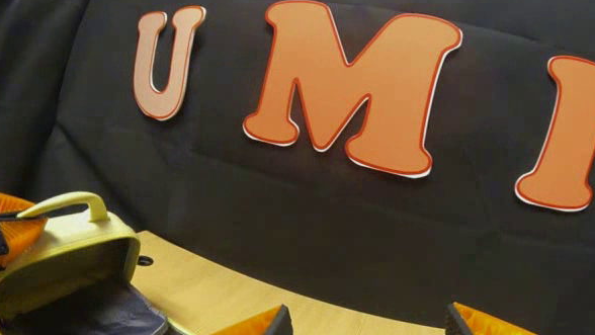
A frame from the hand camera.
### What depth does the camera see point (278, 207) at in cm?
66.2

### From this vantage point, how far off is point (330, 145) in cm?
58.1

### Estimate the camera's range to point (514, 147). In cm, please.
44.0

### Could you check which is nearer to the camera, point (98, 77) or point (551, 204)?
point (551, 204)

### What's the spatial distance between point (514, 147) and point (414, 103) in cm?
18.9

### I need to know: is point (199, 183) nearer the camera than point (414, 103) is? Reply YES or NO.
NO.

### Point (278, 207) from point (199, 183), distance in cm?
21.6

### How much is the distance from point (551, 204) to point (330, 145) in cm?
41.8

